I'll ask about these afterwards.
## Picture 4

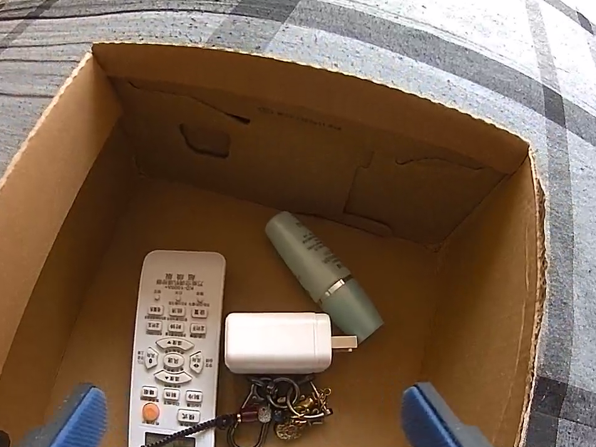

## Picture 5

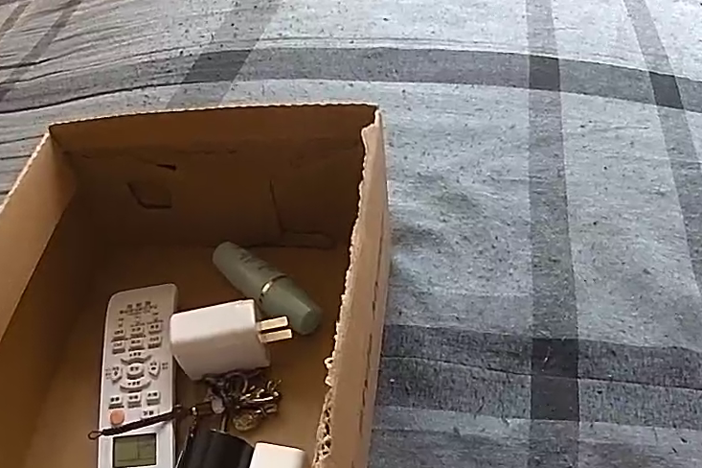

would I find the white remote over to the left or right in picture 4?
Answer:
Left
